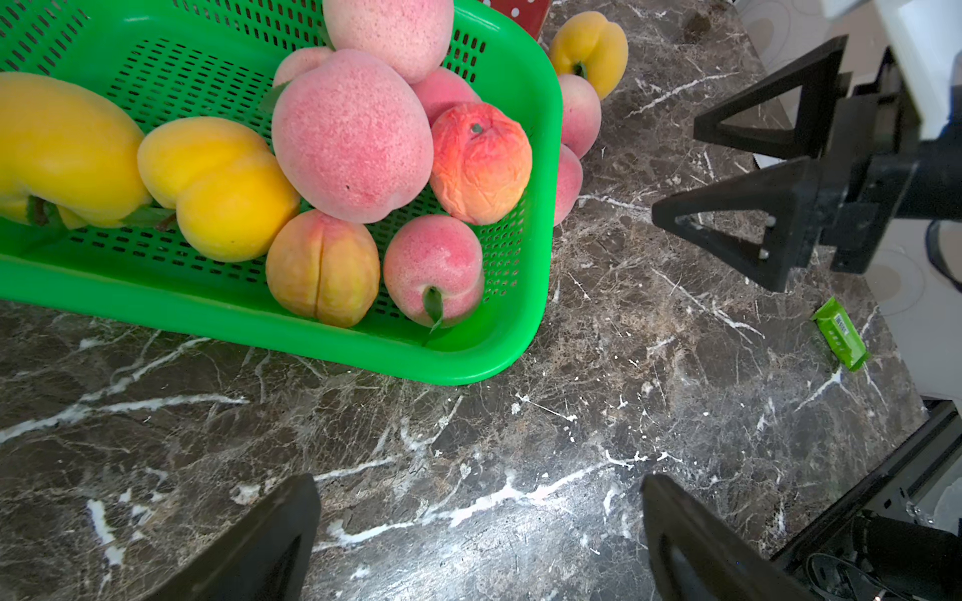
- Compared with the spot now at the image centre, does the green basket near (178, 59) slip out of the picture earlier or later when the camera turns right?
- earlier
- Is the strip of image to the left of the green basket near (178, 59) wider than the strip to its right?
- no
